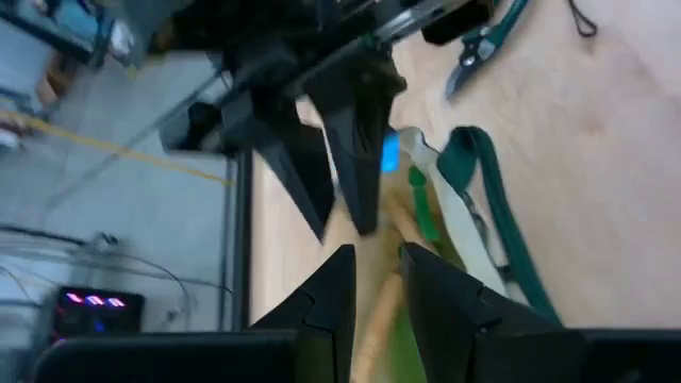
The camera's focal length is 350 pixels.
1. what is distance of pixel [152, 265] to the camera
Give it in cm.
224.4
2. Which has the lower depth value, pixel [101, 215] or pixel [236, 306]?
pixel [236, 306]
3. Compute the depth of pixel [288, 283] in camera coordinates. Give it in cm.
44.3
4. So how far away from us is pixel [381, 325] in this picture? Give it in cm.
25.3
5. What's the depth of pixel [462, 62] in this frame? Give it in cm.
38.9
6. Give the depth of pixel [614, 16] relative to the camera. Give it in cm.
31.8
